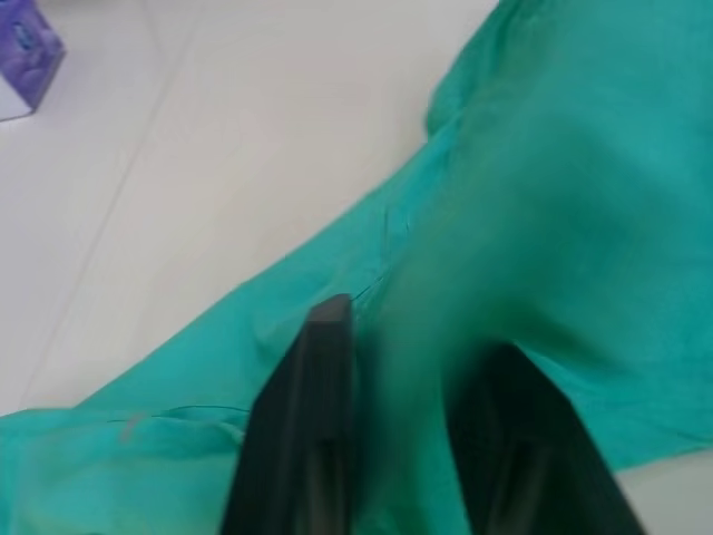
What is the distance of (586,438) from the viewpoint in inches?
2.42

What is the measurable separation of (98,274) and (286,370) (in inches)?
9.02

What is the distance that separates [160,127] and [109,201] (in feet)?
0.268

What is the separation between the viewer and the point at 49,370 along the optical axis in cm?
21.5

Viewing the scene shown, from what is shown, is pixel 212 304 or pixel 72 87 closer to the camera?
pixel 212 304

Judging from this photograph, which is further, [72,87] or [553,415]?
[72,87]

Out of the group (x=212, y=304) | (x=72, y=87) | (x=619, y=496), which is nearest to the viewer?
(x=619, y=496)

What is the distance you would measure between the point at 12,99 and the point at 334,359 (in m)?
0.451

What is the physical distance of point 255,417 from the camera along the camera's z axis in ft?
0.209

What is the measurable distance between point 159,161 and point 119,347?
0.497 feet

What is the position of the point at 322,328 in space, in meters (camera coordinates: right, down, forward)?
(-0.006, 0.010, 0.073)

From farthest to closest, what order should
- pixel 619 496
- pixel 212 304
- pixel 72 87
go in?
pixel 72 87 → pixel 212 304 → pixel 619 496

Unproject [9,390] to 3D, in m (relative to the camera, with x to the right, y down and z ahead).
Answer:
(-0.169, 0.059, 0.211)

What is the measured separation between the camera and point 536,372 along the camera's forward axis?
7.0 centimetres

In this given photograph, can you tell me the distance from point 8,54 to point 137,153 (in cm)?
17.2

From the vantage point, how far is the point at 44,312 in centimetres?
23.9

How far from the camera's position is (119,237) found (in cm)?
26.7

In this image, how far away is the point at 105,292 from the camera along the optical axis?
0.792 ft

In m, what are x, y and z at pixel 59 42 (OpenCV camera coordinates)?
(-0.307, -0.235, 0.447)

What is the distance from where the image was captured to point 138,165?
31.2 cm

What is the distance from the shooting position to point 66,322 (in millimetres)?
232

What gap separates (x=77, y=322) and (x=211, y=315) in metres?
0.087

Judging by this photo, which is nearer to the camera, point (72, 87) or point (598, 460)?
point (598, 460)
